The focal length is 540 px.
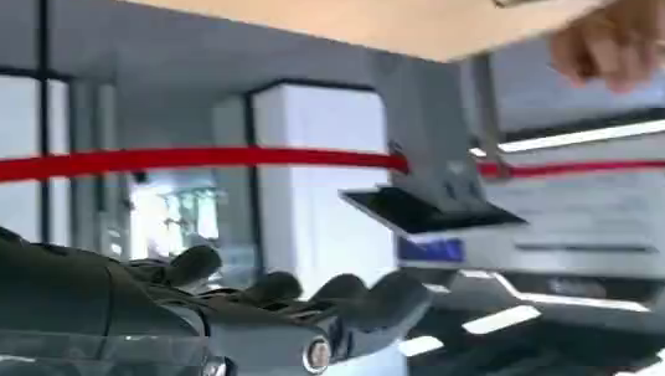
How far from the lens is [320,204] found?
3427mm

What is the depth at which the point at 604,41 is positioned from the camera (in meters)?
0.520

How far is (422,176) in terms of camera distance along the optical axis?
1.504 meters

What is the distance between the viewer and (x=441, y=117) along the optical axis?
5.024 feet

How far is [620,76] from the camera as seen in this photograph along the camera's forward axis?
1.749 feet

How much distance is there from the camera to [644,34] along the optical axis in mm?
520

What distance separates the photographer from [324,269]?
339.0cm

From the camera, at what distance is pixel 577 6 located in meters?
0.615
